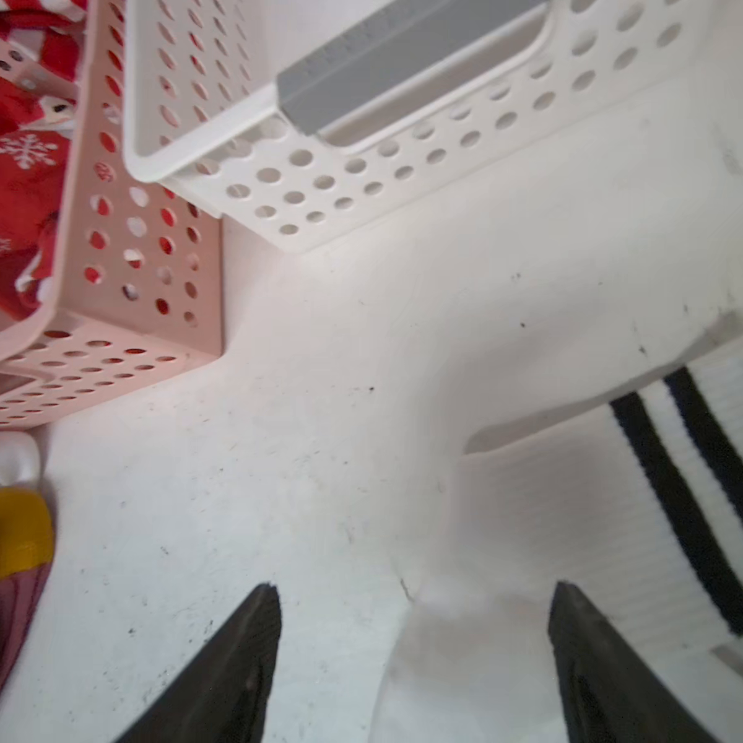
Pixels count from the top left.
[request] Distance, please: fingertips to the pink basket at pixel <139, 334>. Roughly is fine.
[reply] Roughly 15 centimeters.
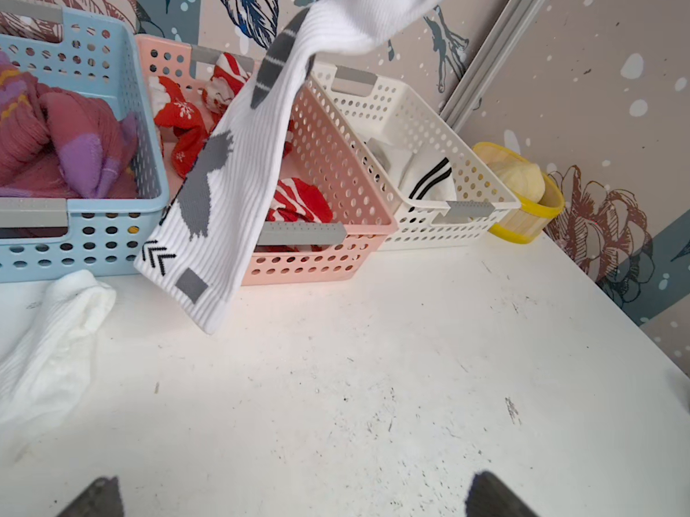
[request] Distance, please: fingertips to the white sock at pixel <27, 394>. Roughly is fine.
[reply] Roughly 21 centimeters.
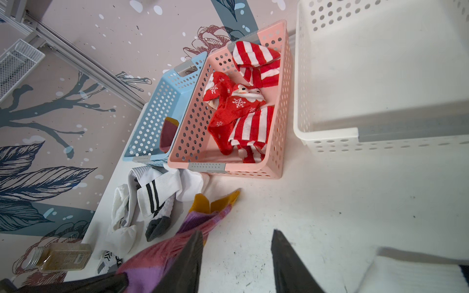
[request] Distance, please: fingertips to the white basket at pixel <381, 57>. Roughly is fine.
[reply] Roughly 35 centimeters.
